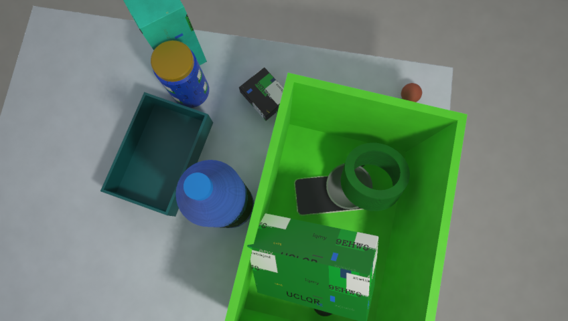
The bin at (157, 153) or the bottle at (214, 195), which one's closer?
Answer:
The bottle is closer.
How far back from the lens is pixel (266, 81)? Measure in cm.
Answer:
74.1 cm, roughly.
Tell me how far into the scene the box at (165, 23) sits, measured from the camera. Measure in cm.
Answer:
Its depth is about 59.9 cm.
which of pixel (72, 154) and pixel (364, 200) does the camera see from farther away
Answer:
Pixel (72, 154), by depth.
